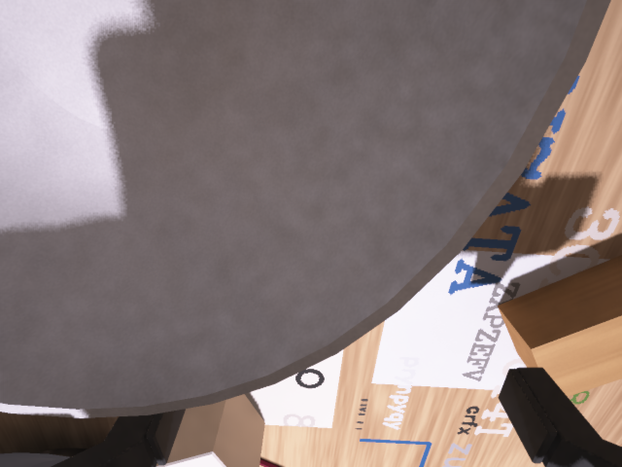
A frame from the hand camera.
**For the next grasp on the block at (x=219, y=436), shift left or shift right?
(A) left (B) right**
(A) left

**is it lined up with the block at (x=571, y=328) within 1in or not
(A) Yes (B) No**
(B) No

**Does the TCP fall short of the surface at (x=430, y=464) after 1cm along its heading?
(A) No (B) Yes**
(B) Yes

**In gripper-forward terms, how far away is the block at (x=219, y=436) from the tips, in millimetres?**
7mm

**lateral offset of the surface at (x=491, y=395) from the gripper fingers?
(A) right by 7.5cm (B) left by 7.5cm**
(A) right by 7.5cm

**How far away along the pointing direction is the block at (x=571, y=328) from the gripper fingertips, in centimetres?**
1.5cm

